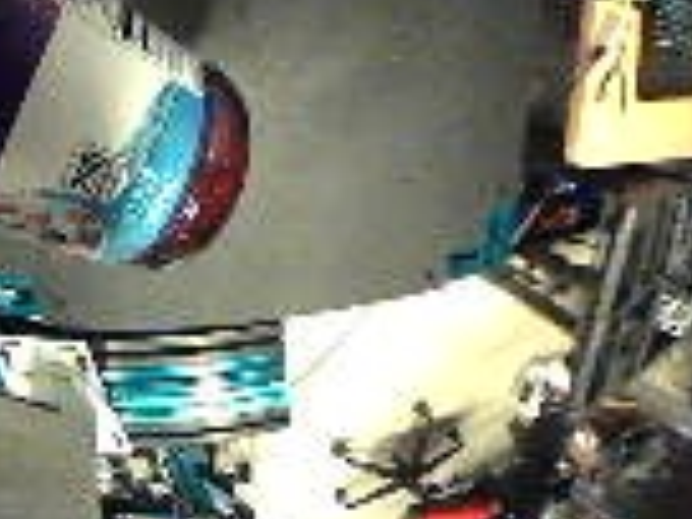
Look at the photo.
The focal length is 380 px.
pixel (x=155, y=2) vs pixel (x=200, y=297) nearer camera: pixel (x=155, y=2)
depth to pixel (x=251, y=43): 28 cm
pixel (x=297, y=272) depth (from camera): 38 cm
pixel (x=343, y=145) observed depth: 34 cm
pixel (x=455, y=307) or pixel (x=567, y=195) farther away: pixel (x=455, y=307)
